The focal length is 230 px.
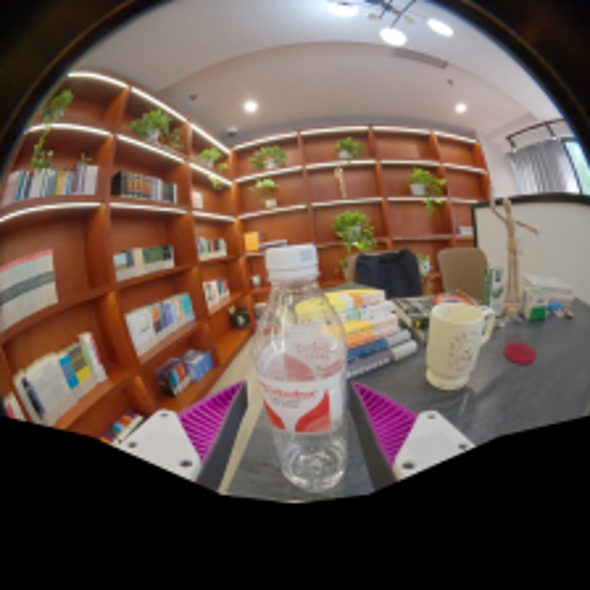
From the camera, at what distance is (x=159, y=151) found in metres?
1.161

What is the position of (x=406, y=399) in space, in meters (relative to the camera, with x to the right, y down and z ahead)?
(0.158, 0.150, 0.276)

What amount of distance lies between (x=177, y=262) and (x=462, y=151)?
3.511m

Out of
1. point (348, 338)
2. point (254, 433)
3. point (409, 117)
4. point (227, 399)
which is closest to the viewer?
point (227, 399)

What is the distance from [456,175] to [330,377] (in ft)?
10.267

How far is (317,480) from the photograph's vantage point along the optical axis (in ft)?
0.500

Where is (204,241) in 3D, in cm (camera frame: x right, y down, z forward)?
(-86.6, -50.1, 201.1)

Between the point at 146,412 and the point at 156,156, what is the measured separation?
1.730m

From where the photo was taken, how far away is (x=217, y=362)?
5.975 ft

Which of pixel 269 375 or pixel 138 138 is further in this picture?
pixel 138 138

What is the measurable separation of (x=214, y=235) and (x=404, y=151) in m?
2.417

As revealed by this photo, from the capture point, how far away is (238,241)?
2.491 metres

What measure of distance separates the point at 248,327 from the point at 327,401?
2.639m

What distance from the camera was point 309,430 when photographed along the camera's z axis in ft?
0.435

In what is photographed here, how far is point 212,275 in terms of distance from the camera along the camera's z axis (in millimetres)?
2296

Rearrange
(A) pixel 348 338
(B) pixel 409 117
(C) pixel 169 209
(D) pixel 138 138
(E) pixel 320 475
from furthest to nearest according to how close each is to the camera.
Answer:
1. (B) pixel 409 117
2. (C) pixel 169 209
3. (D) pixel 138 138
4. (A) pixel 348 338
5. (E) pixel 320 475

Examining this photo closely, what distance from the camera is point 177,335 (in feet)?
4.517

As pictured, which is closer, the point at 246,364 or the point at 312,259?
the point at 312,259

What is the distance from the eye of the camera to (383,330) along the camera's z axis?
0.403 metres

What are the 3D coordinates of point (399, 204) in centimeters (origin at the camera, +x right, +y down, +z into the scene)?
(113.8, -99.7, 223.3)

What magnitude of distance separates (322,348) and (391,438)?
0.205 ft

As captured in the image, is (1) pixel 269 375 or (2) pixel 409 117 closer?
(1) pixel 269 375

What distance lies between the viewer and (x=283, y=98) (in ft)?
5.153
